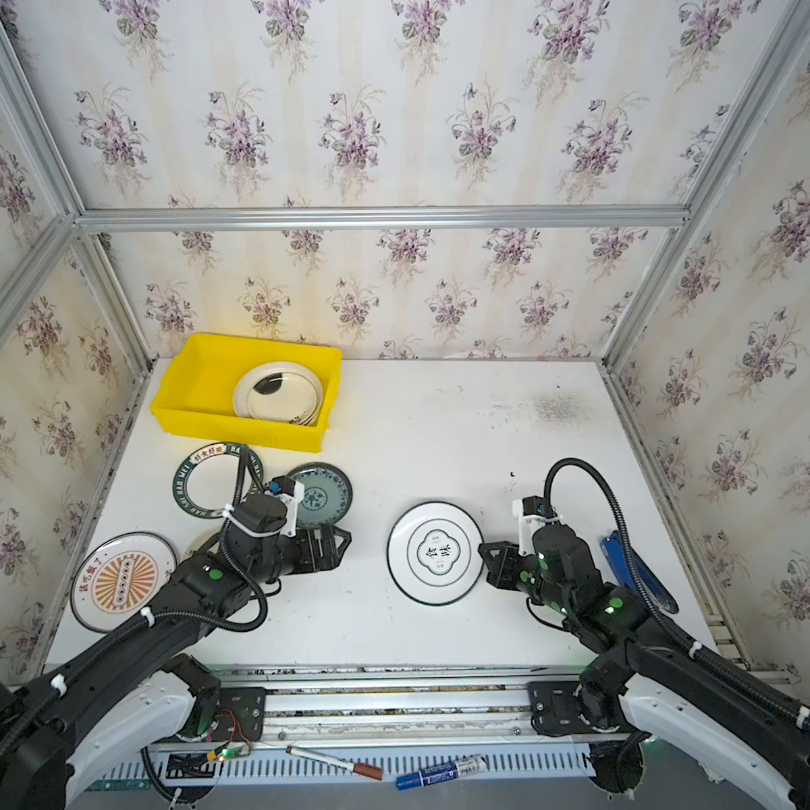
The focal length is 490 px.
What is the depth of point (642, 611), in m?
0.60
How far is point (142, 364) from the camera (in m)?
1.23
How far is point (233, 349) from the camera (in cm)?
118.3
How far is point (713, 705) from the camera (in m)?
0.51
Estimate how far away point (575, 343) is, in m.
1.28
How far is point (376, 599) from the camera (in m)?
0.86
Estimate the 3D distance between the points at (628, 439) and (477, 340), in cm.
41.8
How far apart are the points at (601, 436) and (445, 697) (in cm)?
65.1
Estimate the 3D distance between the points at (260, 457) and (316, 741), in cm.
52.3
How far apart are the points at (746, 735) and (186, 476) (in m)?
0.92
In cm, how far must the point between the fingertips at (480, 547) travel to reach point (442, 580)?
8.9
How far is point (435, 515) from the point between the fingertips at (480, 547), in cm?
10.3
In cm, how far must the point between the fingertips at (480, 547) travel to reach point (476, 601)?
10.3
